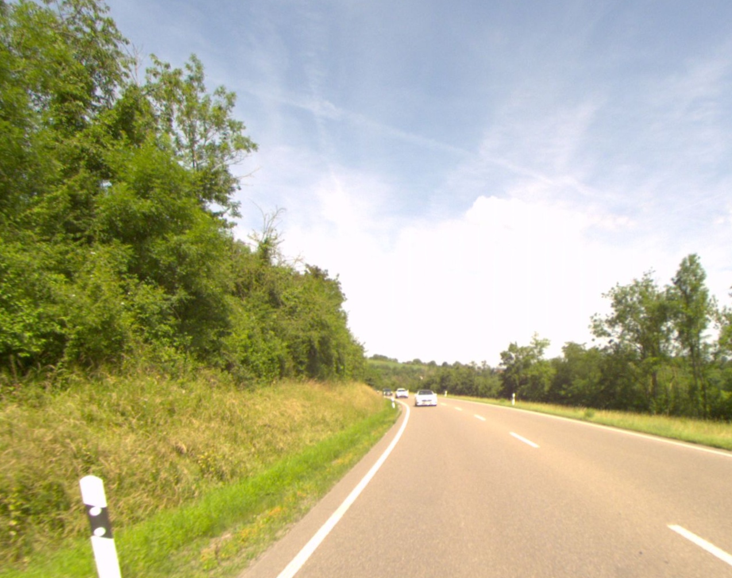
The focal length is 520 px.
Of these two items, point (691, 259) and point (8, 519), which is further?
point (691, 259)

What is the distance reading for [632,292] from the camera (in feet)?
163

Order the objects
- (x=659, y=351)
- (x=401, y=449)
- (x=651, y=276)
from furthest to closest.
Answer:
1. (x=651, y=276)
2. (x=659, y=351)
3. (x=401, y=449)

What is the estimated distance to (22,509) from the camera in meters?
5.97

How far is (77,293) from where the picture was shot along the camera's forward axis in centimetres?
1158

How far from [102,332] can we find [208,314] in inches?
314

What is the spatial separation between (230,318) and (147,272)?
3.77m

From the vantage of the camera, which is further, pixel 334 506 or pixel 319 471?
pixel 319 471

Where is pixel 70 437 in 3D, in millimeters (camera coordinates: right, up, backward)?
(-4242, -2239, -8181)

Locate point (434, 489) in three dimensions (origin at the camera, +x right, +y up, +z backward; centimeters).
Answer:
(115, -331, -818)

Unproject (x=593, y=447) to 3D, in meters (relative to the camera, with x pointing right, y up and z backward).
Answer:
(5.96, -4.07, -12.45)

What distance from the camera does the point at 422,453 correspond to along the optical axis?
1292 cm

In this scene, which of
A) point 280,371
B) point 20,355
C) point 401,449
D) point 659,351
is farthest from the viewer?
point 659,351

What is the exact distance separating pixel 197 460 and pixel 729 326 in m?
38.5

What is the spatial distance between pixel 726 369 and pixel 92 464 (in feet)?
152

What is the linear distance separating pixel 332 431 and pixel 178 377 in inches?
305

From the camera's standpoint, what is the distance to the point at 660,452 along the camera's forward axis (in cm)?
1084

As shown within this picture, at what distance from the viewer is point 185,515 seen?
756 centimetres

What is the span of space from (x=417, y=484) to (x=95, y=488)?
4750 millimetres

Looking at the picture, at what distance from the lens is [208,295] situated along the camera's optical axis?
1569cm

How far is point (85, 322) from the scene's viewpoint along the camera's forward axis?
11.0 m

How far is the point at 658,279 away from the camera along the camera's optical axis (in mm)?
53339

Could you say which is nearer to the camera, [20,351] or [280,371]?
[20,351]
